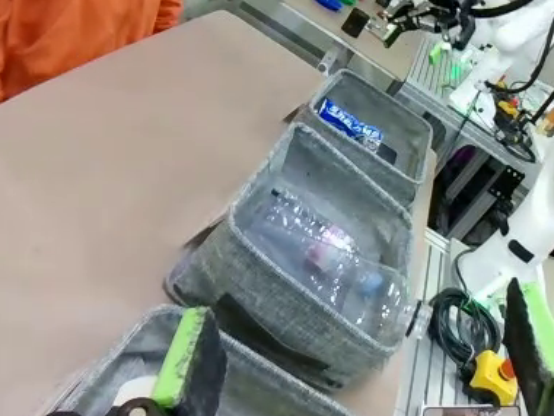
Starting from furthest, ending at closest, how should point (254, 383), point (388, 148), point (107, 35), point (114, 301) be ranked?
point (388, 148) > point (107, 35) > point (114, 301) > point (254, 383)

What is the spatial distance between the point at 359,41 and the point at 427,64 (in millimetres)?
419

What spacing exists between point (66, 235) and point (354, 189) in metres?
0.39

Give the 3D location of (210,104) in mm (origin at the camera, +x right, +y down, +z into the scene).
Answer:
(-108, -164, 835)

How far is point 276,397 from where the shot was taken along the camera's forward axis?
0.45m

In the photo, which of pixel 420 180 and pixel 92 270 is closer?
pixel 92 270

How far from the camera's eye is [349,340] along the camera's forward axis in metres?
0.49

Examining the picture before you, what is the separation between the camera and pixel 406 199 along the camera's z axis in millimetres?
802

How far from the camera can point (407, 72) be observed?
1.94m

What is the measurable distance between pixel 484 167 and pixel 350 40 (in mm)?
812

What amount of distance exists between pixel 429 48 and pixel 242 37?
1548 millimetres

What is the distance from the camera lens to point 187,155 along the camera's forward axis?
71.6cm

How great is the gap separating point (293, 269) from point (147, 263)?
0.18 metres

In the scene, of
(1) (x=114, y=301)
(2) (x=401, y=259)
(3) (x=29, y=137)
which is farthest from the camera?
(2) (x=401, y=259)

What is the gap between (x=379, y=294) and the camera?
653 millimetres

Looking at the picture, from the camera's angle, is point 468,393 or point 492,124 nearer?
point 468,393

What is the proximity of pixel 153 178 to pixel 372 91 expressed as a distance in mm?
537

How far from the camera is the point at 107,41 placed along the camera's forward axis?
0.80 meters

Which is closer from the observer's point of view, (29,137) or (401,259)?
(29,137)

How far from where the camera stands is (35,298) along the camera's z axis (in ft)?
1.49

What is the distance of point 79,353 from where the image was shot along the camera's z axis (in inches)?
17.36

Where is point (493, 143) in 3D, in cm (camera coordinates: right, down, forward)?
(79.3, -23.1, 182.0)

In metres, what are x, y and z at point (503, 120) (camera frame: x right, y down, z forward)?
(0.898, -0.342, 1.947)
